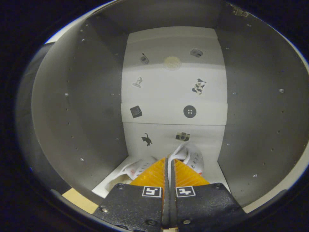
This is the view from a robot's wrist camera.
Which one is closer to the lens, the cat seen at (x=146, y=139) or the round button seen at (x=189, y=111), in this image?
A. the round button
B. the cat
A. the round button
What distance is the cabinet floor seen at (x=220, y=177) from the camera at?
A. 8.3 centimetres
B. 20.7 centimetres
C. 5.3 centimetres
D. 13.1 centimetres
B. 20.7 centimetres
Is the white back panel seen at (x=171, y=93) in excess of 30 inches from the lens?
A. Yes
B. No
B. No
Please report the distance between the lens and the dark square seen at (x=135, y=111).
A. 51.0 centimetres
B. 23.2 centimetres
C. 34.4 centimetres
C. 34.4 centimetres
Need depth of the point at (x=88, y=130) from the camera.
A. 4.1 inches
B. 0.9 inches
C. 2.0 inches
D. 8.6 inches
D. 8.6 inches
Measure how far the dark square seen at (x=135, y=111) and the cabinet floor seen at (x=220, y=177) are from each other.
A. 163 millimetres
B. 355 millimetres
B. 355 millimetres
